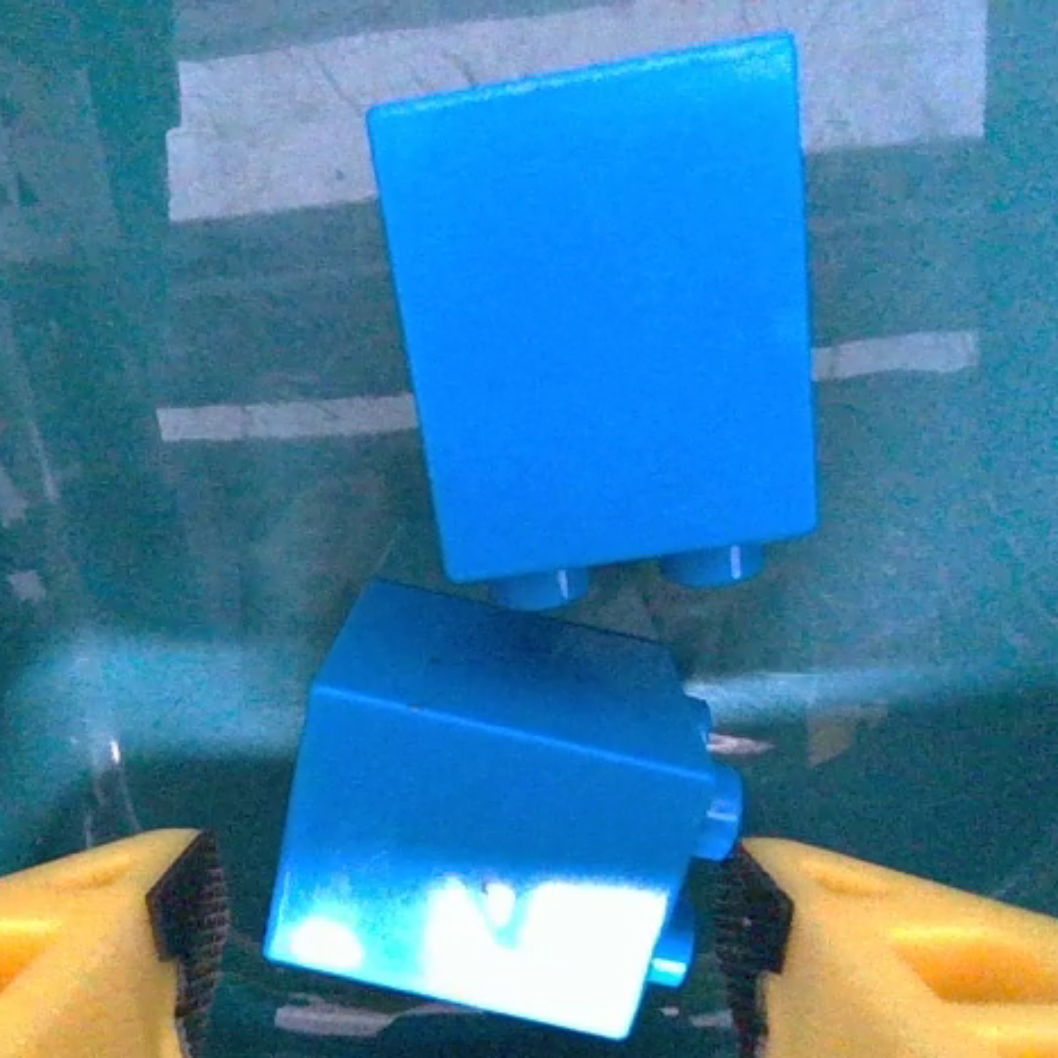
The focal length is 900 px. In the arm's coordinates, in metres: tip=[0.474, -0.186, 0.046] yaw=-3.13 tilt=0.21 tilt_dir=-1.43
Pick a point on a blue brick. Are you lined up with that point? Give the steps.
Blue brick: at (491, 829)
Going straight down, the gripper lands at: (471, 878)
Offset right in the image ≈ 0.002 m
Offset up in the image ≈ 0.010 m
Image right, in the arm's axes = (cos(yaw), sin(yaw)) = (cos(-3.13), sin(-3.13)) = (-1.000, -0.012)
Image up, in the arm's axes = (-sin(yaw), cos(yaw)) = (0.012, -1.000)
Move = offset right · image right + offset up · image up = 0.002 · (-1.000, -0.012) + 0.010 · (0.012, -1.000) = (-0.002, -0.010) m
Goal = tip + move = (0.474, -0.186) + (-0.002, -0.010) = (0.472, -0.196) m
Distance to move = √((-0.002)² + (-0.010)²) = 0.010 m
Lined up (within 0.02 m)? 0.010 < 0.02, so yes
